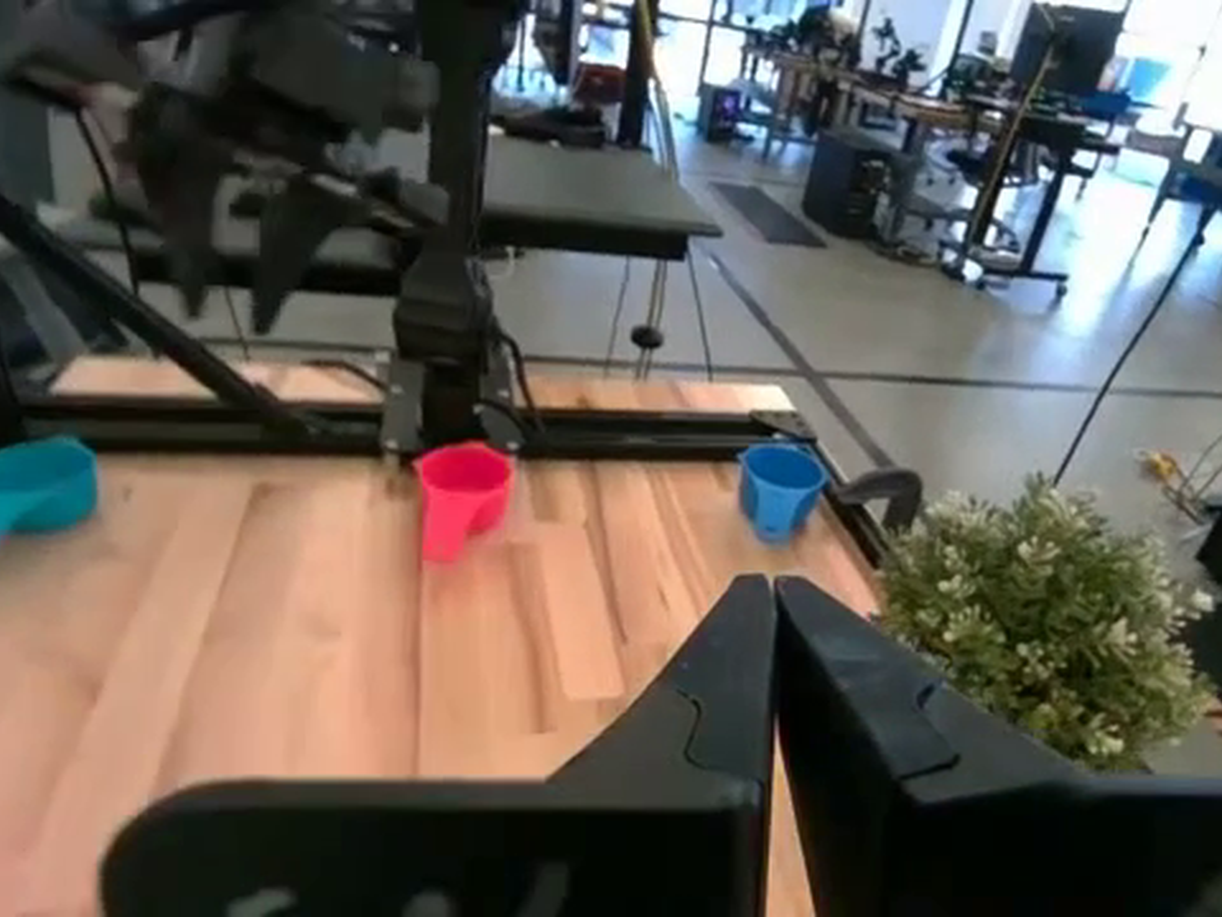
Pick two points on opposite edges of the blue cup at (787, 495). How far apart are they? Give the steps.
Real size ≈ 7.3 cm
Endpoints: (739, 495), (818, 495)
Apparent size = 818 - 739 = 79 px
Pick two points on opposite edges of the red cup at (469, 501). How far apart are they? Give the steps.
Real size ≈ 6.6 cm
Endpoints: (424, 505), (508, 498)
Apparent size = √((508 - 424)² + (505 - 498)²) = 84 px
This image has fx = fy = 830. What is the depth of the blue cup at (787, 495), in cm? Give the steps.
Depth = focal length × real size / apparent size = 830 × 7.3 / 79 = 76.7 cm
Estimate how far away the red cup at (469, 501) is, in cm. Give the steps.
Depth = focal length × real size / apparent size = 830 × 6.6 / 84 = 65.2 cm
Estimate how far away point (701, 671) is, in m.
0.076
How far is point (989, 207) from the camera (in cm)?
506.6
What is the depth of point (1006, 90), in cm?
474.1
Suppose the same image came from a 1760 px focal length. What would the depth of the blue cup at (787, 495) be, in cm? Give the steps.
Depth = focal length × real size / apparent size = 1760 × 7.3 / 79 = 162.6 cm
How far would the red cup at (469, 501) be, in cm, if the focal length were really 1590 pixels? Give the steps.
Depth = focal length × real size / apparent size = 1590 × 6.6 / 84 = 124.9 cm
